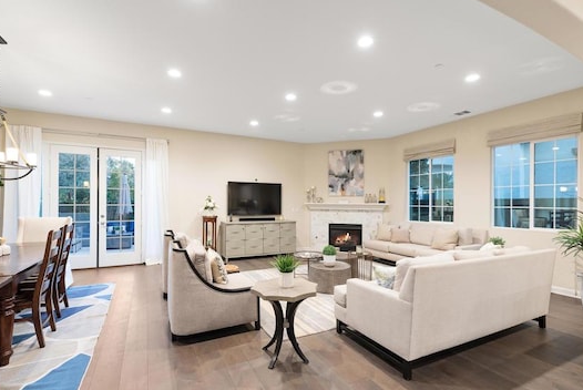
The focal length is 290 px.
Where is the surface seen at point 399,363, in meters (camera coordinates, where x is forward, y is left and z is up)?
(2.31, -0.86, -1.35)

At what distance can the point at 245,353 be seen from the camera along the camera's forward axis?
8.42 ft

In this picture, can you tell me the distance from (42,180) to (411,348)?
6.45 m

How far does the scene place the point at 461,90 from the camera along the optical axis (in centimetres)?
426

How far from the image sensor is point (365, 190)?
7432mm

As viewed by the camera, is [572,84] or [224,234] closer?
[572,84]

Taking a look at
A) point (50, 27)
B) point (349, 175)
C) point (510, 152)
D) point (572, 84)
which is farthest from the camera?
point (349, 175)

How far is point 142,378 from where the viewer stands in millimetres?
2189

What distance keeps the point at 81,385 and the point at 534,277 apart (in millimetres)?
4163

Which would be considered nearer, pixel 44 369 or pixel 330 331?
pixel 44 369

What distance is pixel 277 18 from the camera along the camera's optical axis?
259 centimetres

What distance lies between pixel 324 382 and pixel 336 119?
182 inches

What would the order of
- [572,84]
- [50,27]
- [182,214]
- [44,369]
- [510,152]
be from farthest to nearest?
[182,214], [510,152], [572,84], [50,27], [44,369]

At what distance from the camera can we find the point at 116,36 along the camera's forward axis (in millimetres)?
2841

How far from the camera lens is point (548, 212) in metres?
4.67

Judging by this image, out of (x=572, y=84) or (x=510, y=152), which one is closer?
(x=572, y=84)

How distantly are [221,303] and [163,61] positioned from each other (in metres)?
2.78

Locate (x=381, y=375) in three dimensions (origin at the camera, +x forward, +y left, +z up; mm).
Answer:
(2282, -706, -1419)

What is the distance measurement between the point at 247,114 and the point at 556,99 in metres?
4.86

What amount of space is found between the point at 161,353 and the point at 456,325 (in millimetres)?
2558

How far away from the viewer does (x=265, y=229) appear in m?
6.91

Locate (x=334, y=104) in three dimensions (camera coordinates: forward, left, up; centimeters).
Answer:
(489, -70, 149)

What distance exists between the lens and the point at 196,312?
9.08 ft
